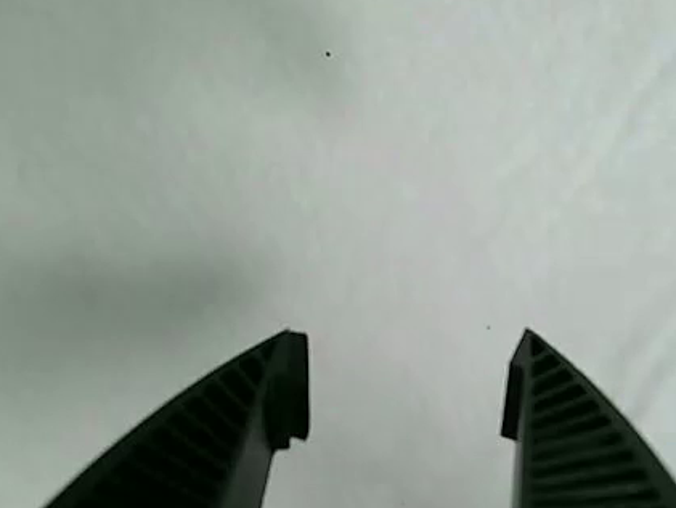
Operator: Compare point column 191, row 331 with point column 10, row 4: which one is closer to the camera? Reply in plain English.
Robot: Pretty sure it's point column 10, row 4.
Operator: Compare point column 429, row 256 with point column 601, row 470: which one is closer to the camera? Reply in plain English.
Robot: Pretty sure it's point column 601, row 470.
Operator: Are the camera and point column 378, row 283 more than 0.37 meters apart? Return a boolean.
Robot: False
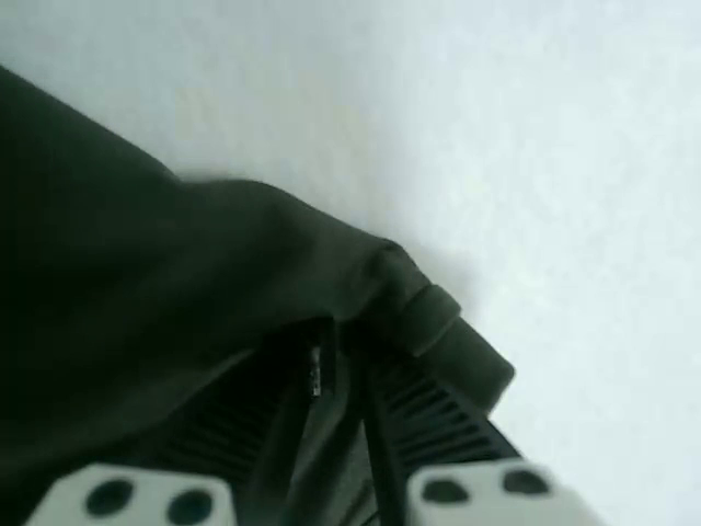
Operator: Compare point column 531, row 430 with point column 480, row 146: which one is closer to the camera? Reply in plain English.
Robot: Pretty sure it's point column 480, row 146.
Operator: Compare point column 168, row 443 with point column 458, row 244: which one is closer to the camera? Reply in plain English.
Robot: Pretty sure it's point column 168, row 443.
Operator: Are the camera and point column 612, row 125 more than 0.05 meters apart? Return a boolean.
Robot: True
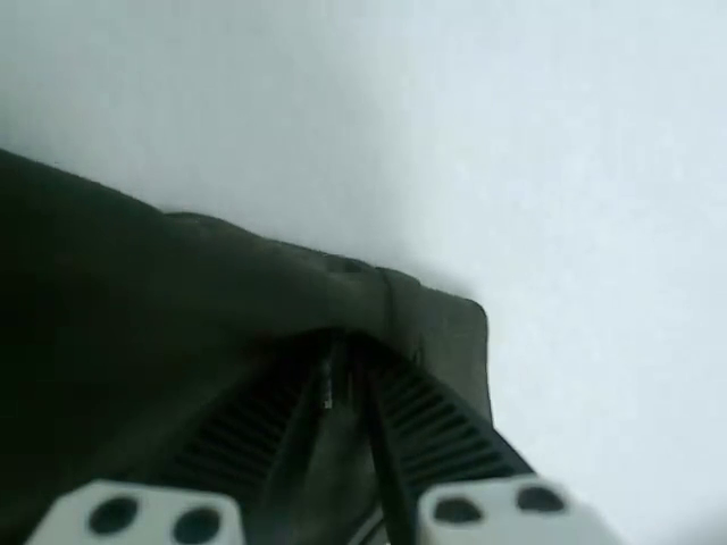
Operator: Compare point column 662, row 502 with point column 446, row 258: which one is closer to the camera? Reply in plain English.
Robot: Pretty sure it's point column 446, row 258.
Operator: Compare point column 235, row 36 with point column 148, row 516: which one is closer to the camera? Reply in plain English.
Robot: Pretty sure it's point column 148, row 516.
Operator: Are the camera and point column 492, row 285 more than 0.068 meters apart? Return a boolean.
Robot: True
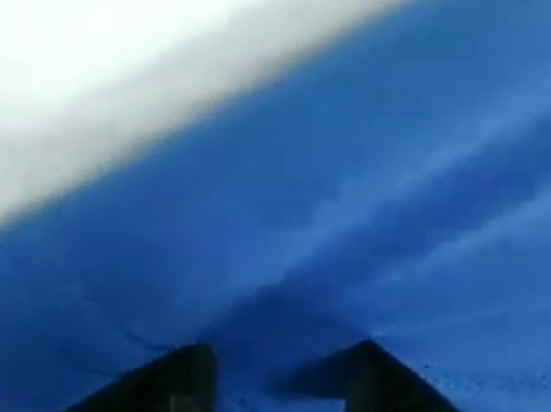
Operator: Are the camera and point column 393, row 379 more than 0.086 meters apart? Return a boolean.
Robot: True
